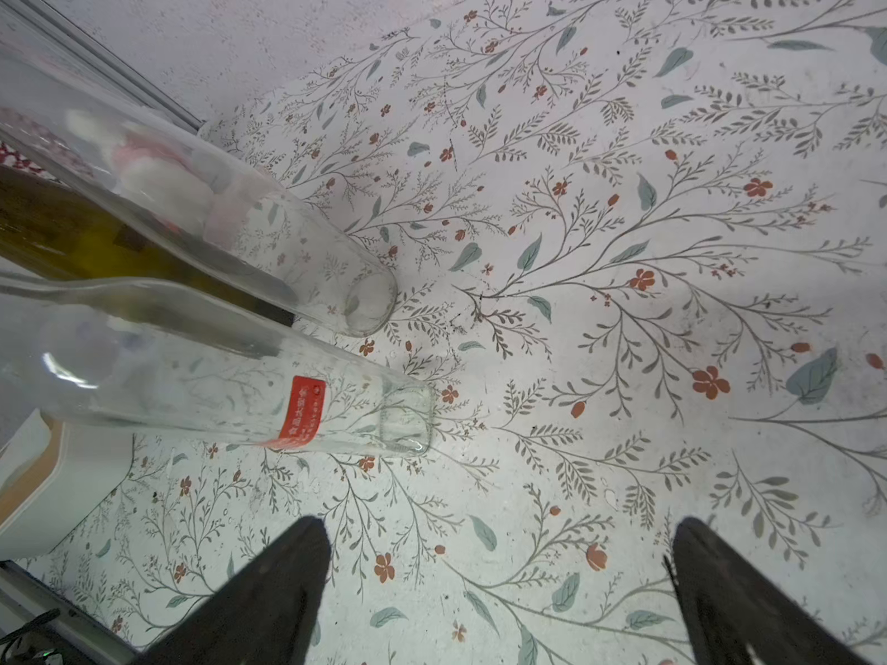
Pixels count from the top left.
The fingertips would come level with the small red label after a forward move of 10 cm.
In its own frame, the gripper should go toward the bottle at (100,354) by 15 cm left and 2 cm up.
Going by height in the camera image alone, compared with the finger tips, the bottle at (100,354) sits higher.
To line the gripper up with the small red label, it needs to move 10 cm left.
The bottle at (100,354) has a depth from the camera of 14 cm.
